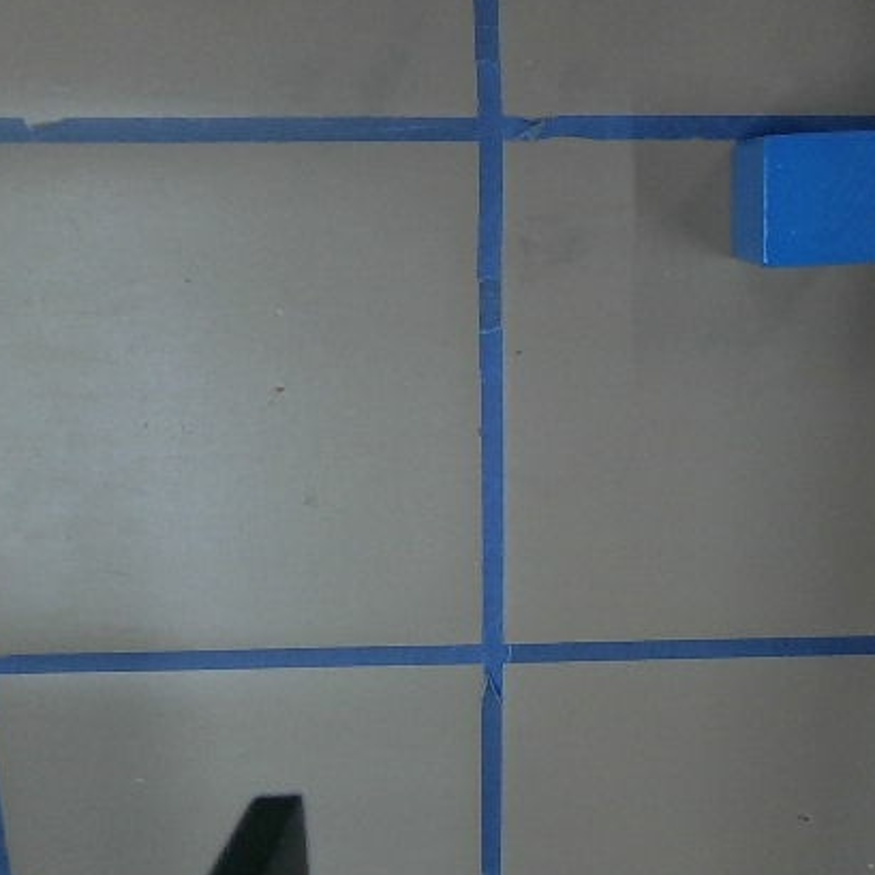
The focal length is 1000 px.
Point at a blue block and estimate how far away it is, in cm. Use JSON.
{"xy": [811, 191], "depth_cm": 38.0}
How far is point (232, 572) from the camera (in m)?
0.461
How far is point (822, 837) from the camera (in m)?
0.513
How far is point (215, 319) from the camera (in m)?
0.431
